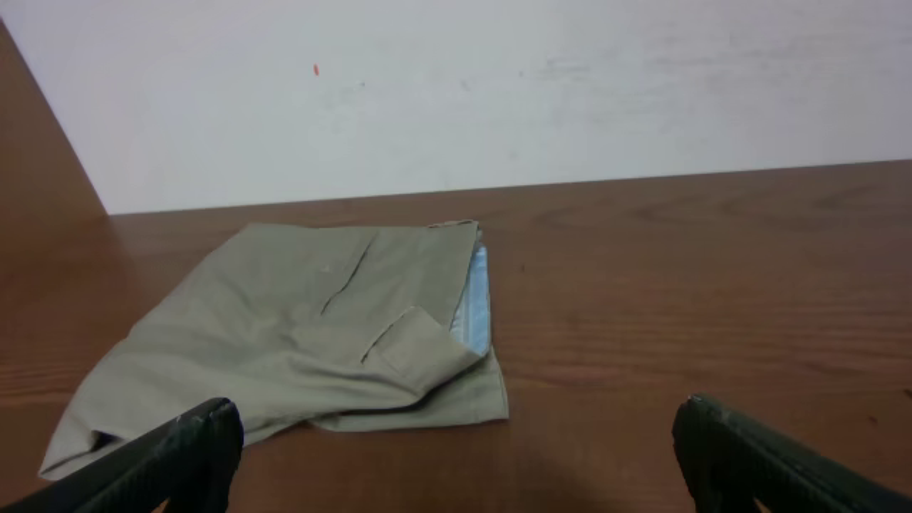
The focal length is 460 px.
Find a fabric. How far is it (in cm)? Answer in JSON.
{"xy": [302, 327], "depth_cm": 35.5}
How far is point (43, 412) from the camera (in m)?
0.34
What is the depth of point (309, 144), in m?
0.60
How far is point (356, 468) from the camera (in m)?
0.28
